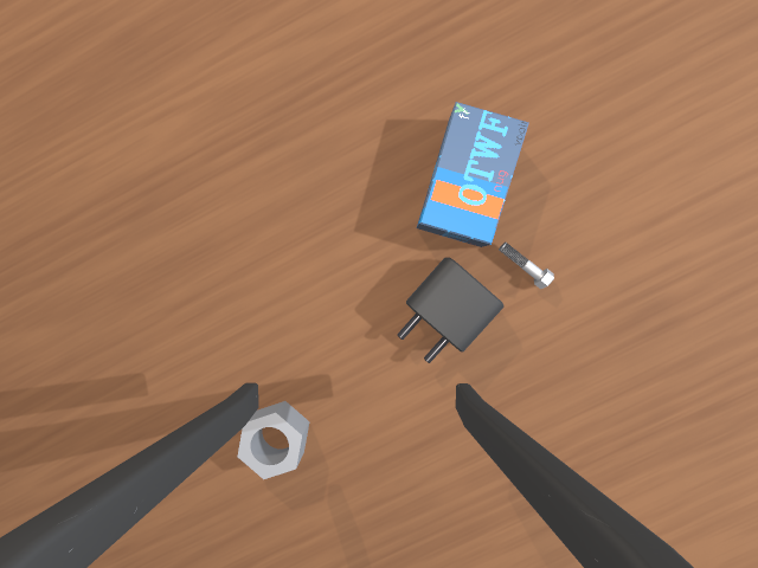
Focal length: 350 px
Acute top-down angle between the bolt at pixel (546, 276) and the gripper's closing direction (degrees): 38°
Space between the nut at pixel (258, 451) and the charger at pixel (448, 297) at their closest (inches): 2.8 inches
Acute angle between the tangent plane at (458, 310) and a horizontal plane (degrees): 0°
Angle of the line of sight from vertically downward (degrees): 3°
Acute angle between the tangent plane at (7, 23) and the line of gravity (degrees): 90°
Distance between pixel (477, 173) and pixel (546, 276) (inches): 2.6 inches
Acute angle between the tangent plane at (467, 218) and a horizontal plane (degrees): 0°
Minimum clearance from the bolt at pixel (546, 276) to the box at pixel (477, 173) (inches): 0.3 inches
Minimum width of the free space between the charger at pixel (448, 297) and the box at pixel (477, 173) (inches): 0.4 inches
